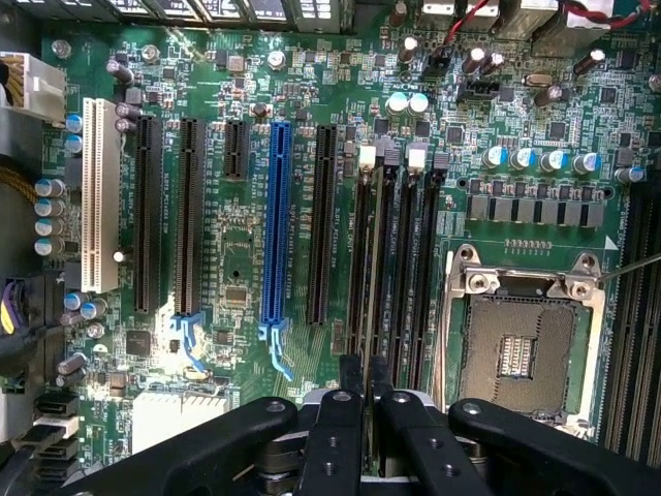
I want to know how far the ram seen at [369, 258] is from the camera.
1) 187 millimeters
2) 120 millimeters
1
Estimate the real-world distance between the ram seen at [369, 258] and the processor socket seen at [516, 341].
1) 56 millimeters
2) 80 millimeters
2
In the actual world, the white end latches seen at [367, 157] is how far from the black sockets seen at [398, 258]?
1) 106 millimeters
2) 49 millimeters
2
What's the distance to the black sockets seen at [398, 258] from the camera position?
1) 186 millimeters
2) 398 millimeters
1
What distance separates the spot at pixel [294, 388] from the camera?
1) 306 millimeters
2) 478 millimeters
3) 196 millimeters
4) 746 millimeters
3
